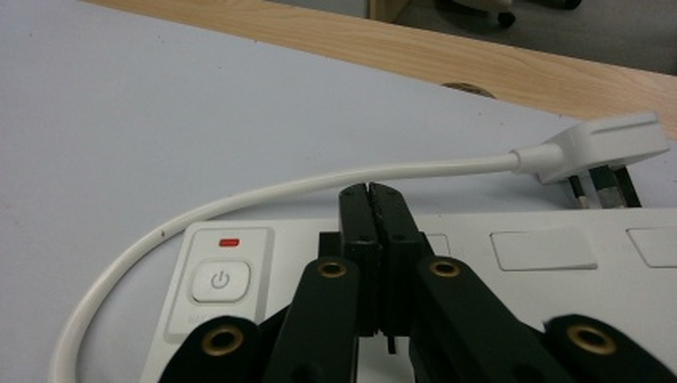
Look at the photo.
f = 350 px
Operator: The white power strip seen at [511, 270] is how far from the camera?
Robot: about 4.2 in
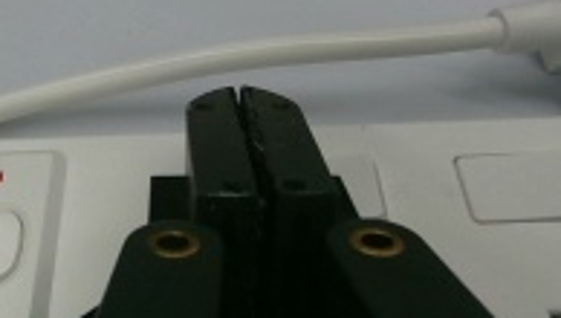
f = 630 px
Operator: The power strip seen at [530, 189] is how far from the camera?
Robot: about 4.7 in
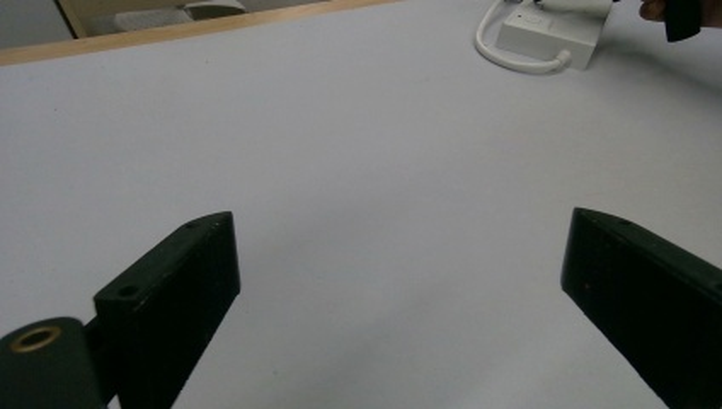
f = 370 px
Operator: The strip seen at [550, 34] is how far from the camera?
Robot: about 13.4 in
